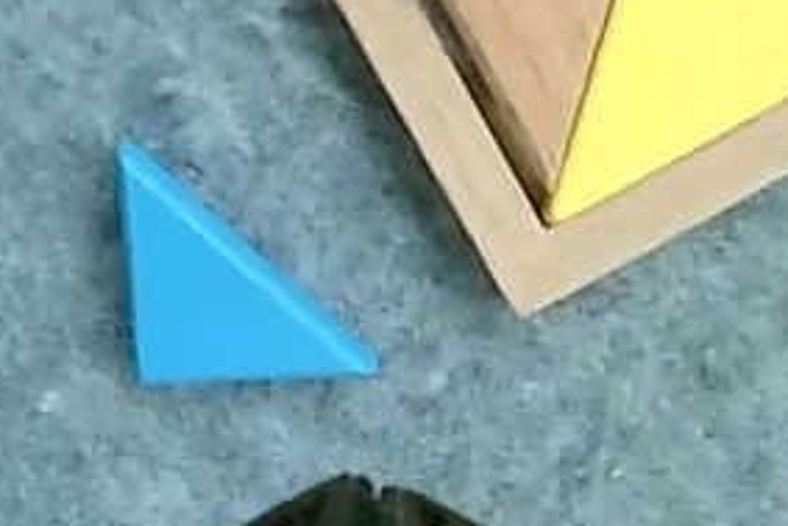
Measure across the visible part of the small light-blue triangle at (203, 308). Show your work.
Actual span ≈ 2.5 cm
Opposite edges: (141, 381), (255, 248)
Span in pixels = sqrt((255 - 141)^2 + (381 - 248)^2) = 175 px
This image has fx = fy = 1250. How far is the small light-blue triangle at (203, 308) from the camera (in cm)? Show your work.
Depth = focal length * actual span / span in pixels = 1250 * 2.5 / 175 = 17.9 cm
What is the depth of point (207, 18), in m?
0.17
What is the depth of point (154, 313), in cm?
17.5
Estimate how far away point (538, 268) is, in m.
0.17
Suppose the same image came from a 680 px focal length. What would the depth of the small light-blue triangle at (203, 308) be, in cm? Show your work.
Depth = focal length * actual span / span in pixels = 680 * 2.5 / 175 = 9.7 cm
